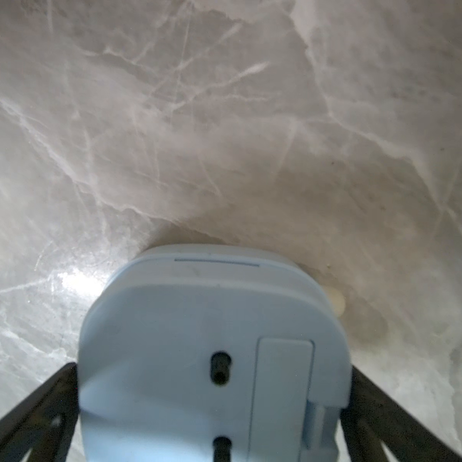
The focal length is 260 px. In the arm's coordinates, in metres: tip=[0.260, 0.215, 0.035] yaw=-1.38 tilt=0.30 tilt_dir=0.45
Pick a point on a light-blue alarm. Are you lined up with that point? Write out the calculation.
Light-blue alarm: at (178, 320)
Going straight down, the gripper lands at: (208, 378)
Gap right in the picture ≈ -0.008 m
Gap up in the picture ≈ 0.027 m
Picture right, in the arm's axes = (cos(yaw), sin(yaw)) = (cos(-1.38), sin(-1.38)) = (0.190, -0.982)
Picture up, in the arm's axes = (-sin(yaw), cos(yaw)) = (0.982, 0.190)
Move = gap right × picture right + gap up × picture up = -0.008 × (0.190, -0.982) + 0.027 × (0.982, 0.190) = (0.025, 0.013) m
Target = tip + move = (0.260, 0.215) + (0.025, 0.013) = (0.285, 0.228) m
Length of the move = √(0.025² + 0.013²) = 0.028 m
Lined up (within 0.02 m)? 0.028 ≥ 0.02, so no
